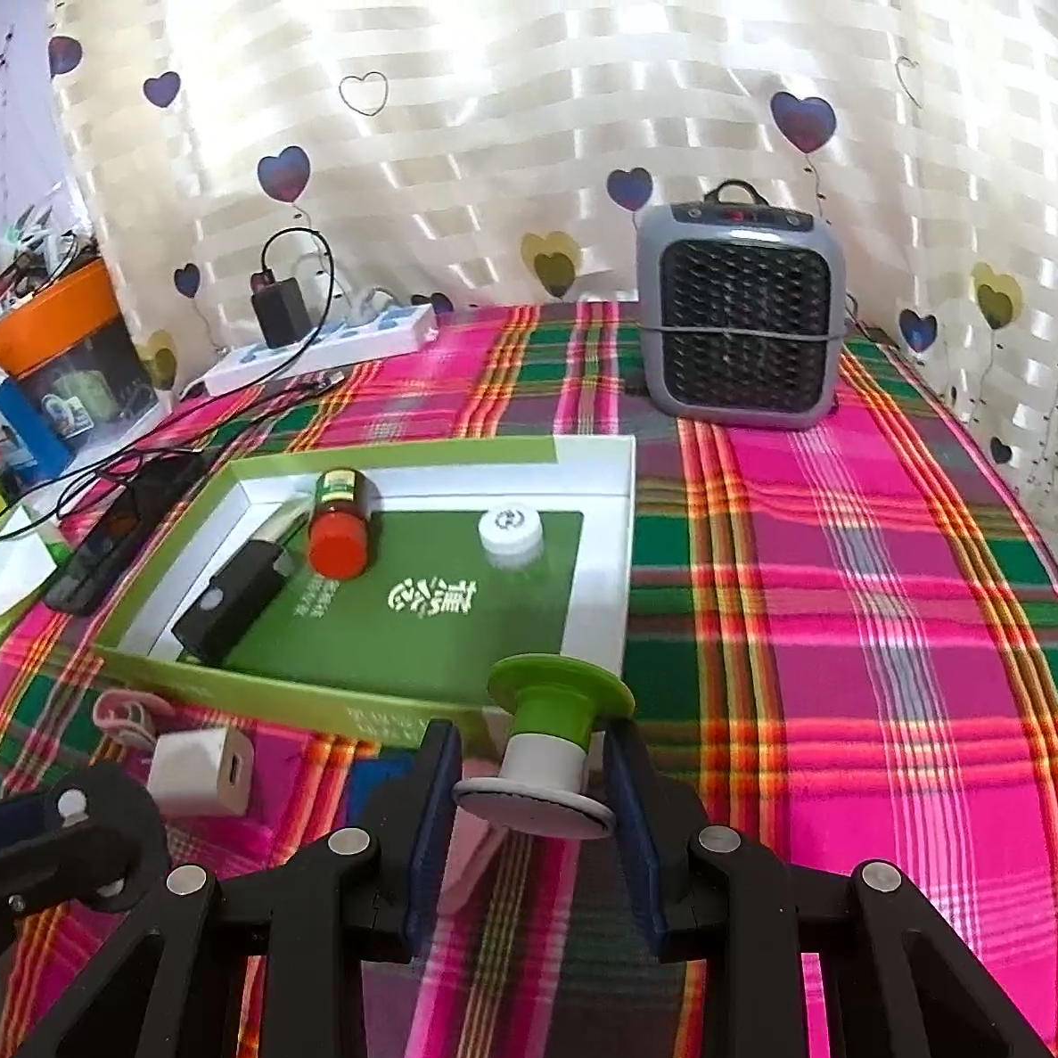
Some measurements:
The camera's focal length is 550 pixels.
Suppose the white cap @ (512, 537) and the grey heater swapped spots. In the image, which side of the grey heater would the white cap @ (512, 537) then be on: left or right? Answer: Right
Would the grey heater need a longer hook than the green-topped white spool to pull it in to the camera? Answer: Yes
Is it true that the green-topped white spool is closer to the camera than the grey heater? Answer: Yes
Want the grey heater farther from the image centre? Push it from which side, right or left? Answer: Left
Ranked by vertical place in the image, with rank 1 nearest the top edge, which of the white cap @ (512, 537) or the green-topped white spool has the lower-numbered rank? Answer: The white cap
Moving your eyes downward from the top of the picture, which do you hit first: the green-topped white spool or the white cap @ (512, 537)? Answer: The white cap
